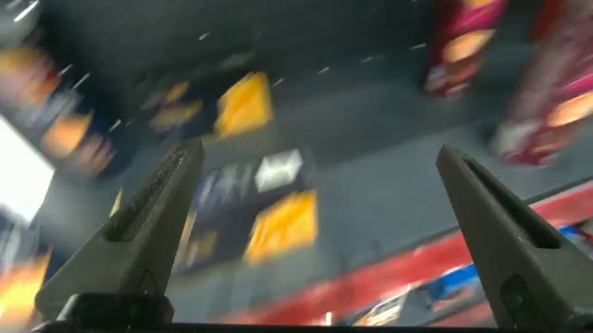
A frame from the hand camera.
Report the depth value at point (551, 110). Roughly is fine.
Estimated at 31 cm.
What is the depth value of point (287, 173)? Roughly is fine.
Somewhere near 25 cm.
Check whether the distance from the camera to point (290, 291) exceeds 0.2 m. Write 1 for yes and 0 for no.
1
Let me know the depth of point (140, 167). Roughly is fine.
Approximately 42 cm.
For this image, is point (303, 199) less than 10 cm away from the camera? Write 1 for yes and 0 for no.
0
